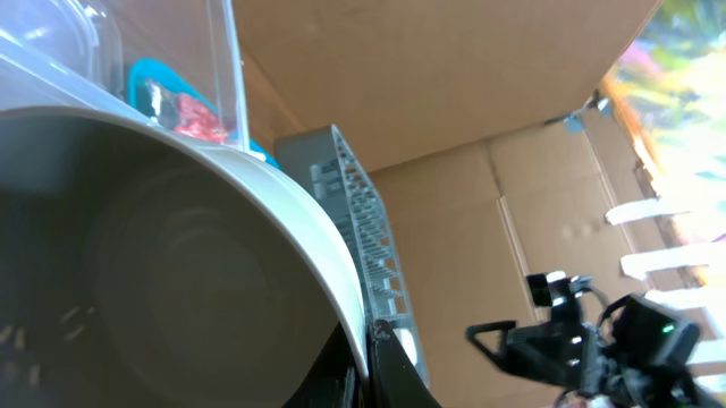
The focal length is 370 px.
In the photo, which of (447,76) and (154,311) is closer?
(154,311)

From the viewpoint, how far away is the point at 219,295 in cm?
12.7

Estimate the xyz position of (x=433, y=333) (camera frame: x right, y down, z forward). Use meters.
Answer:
(0.202, 0.374, 1.067)

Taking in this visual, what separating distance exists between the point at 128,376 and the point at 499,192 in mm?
1138

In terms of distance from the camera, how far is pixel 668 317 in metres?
0.396

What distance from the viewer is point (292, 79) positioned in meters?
0.694

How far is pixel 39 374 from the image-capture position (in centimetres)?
10.9

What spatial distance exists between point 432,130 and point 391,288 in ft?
1.460

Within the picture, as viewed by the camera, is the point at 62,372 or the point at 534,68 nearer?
the point at 62,372

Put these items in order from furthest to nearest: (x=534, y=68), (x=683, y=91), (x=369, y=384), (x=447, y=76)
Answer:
(x=683, y=91) > (x=534, y=68) > (x=447, y=76) > (x=369, y=384)

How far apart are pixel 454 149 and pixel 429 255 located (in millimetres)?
361

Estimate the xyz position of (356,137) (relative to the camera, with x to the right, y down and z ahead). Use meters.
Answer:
(-0.019, -0.175, 0.960)

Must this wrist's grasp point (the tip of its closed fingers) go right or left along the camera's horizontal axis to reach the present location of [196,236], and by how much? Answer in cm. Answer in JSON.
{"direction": "left", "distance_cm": 5.6}

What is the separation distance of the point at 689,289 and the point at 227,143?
48.44 inches

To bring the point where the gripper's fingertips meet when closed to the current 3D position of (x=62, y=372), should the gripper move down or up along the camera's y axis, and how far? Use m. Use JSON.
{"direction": "down", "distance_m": 0.018}

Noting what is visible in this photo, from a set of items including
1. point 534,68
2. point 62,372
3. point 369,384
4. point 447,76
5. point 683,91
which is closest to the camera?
point 369,384

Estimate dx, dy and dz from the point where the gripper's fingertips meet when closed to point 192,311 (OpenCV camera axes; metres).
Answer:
(-0.059, 0.004, 0.034)

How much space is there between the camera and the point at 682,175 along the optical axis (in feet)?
3.424

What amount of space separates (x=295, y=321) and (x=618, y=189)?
1.225 metres

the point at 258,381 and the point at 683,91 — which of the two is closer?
the point at 258,381

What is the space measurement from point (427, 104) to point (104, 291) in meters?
0.846

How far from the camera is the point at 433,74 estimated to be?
0.783m

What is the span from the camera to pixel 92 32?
269mm

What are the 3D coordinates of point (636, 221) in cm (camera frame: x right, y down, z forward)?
(77.8, 4.7, 104.0)

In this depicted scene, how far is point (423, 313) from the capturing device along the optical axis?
108.9 cm

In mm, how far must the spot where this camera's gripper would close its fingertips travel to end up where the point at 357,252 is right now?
448

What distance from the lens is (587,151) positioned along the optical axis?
44.19 inches
